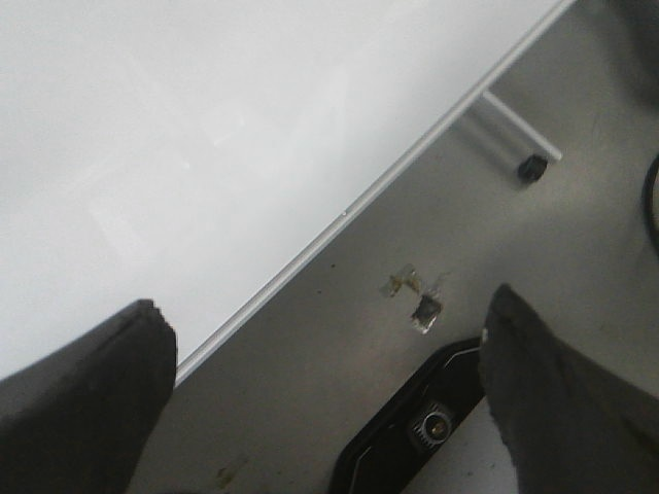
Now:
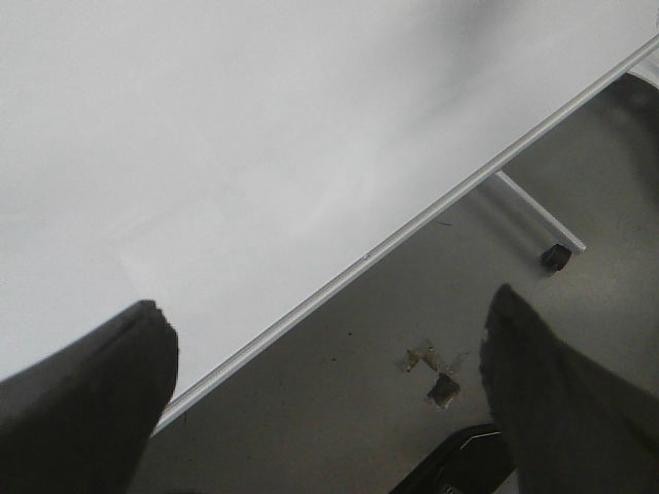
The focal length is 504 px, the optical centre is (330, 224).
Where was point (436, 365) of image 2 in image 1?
[418, 288]
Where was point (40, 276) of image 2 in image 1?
out of view
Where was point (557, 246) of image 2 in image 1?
[534, 157]
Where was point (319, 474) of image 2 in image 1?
[314, 400]
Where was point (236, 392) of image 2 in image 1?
hidden
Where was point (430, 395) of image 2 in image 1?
[414, 317]
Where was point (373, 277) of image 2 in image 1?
hidden
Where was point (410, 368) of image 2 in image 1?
[393, 293]
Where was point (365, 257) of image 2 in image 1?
[343, 214]
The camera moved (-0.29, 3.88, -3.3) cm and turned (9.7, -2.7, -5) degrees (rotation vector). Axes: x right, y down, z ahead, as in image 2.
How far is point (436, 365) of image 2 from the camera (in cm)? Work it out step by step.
Same point in image 1: (418, 288)
Lens distortion: small
Corrected for the turn = (418, 288) rotated by (-9.7, 2.7, 5) degrees = (437, 387)
Disparity in y = 387 − 365 = 22 px
Pixels from centre = 387 − 224 = 163 px
Depth = (focal length × move down − pixels from centre × move ahead) / disparity = (504 × 3.88 − 163 × (-3.3)) / 22 = (1955.52 − (-537.9)) / 22 = 2493.42 / 22 = 113.3 cm
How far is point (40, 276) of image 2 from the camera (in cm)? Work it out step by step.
Same point in image 1: out of view, so can't triangulate
Depth ≈ 32.4 cm
